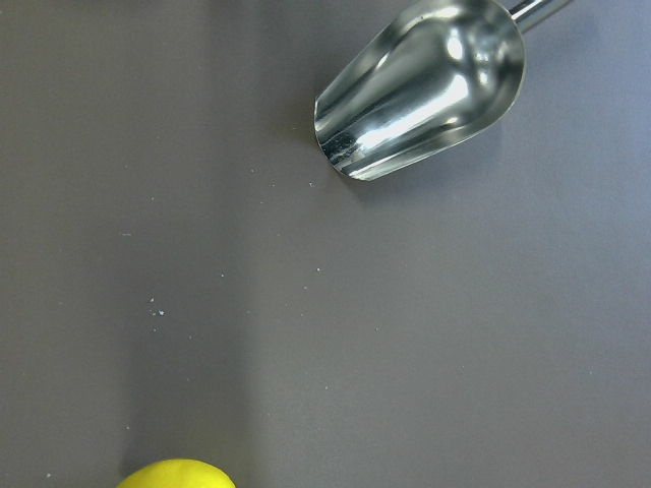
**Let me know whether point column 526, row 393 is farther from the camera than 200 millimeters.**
Yes.

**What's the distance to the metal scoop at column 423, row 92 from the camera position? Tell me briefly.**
Roughly 325 millimeters.

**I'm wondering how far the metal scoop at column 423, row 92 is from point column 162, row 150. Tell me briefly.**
roughly 192 millimeters

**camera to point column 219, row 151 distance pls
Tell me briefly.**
Around 346 millimeters.

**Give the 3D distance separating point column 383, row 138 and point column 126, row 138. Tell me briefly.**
Close to 187 millimeters.

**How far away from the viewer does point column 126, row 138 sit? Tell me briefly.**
About 343 millimeters.

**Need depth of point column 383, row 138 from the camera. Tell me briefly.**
About 331 millimeters.

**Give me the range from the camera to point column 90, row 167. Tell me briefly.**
Approximately 342 millimeters.

